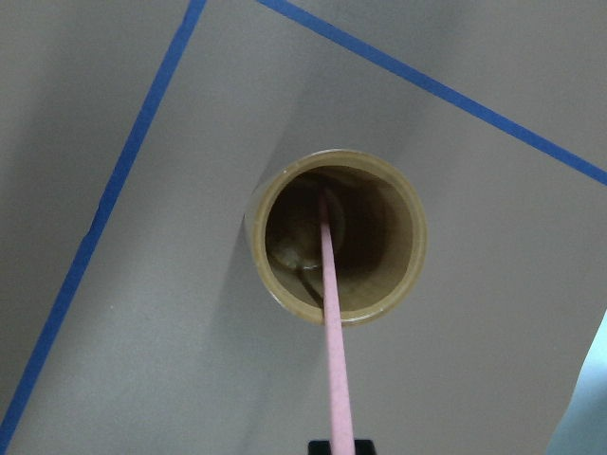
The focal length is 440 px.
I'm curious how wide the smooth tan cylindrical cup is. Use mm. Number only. 81
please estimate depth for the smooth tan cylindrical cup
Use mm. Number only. 227
